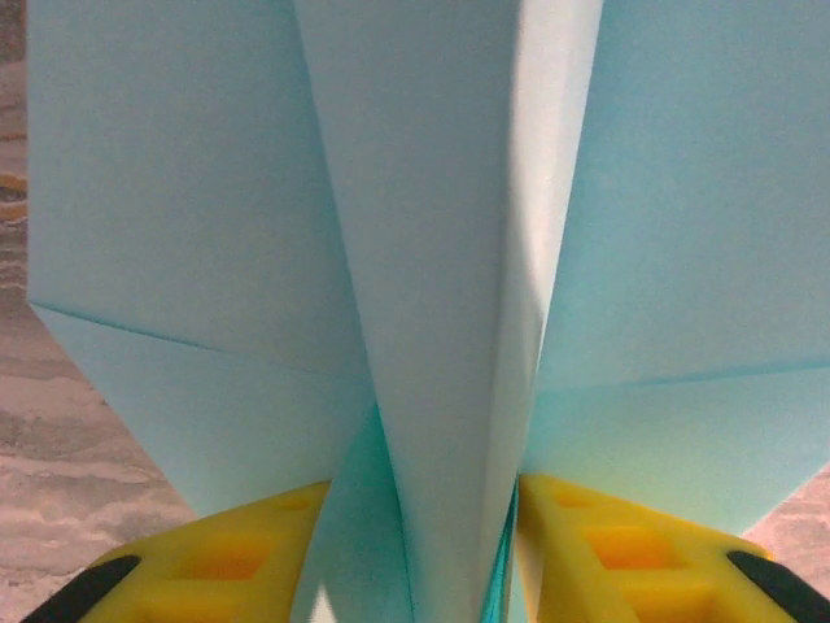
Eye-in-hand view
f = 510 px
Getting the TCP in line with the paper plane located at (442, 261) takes 0.2 centimeters right and 4.7 centimeters up.
